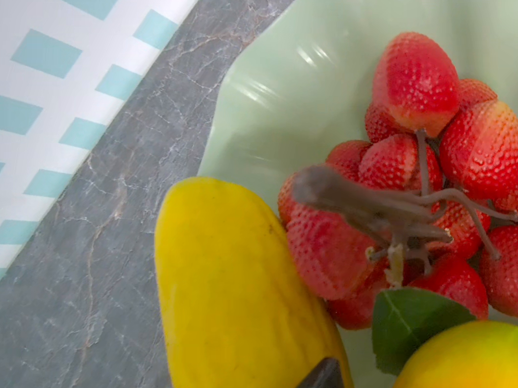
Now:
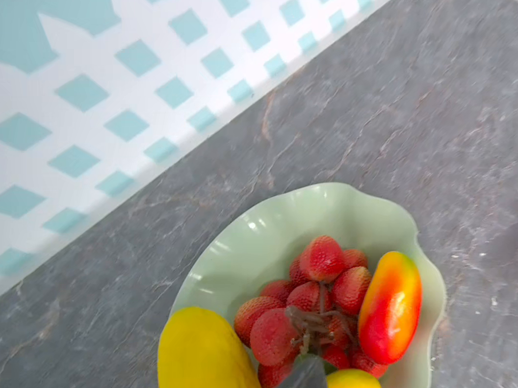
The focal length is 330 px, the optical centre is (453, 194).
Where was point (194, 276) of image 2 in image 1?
[219, 133]
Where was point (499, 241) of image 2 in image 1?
out of view
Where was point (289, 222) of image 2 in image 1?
[359, 34]
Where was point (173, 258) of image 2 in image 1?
hidden
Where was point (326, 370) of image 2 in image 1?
[445, 313]
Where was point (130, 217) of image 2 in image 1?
[172, 70]
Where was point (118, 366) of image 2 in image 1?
hidden
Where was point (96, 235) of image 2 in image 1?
[143, 97]
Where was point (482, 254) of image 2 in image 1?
out of view
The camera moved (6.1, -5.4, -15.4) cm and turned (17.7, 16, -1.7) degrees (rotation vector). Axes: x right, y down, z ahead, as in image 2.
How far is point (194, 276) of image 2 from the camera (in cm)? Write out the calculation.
Same point in image 1: (219, 133)
Lens distortion: small
Without the rotation = (219, 133) rotated by (-17.7, -16, 1.7) degrees = (48, 223)
Disparity in x = 48 - 194 = -146 px
Pixels from centre = 48 - 453 = -405 px
Depth = (focal length · move right - pixels from centre · move ahead) / disparity = (330 · 6.1 - (-405) · (-15.4)) / (-146) = (2013 - 6237) / (-146) = -4224 / (-146) = 28.9 cm
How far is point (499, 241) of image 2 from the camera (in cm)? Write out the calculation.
Same point in image 1: out of view, so can't triangulate
Estimated depth ≈ 36.2 cm
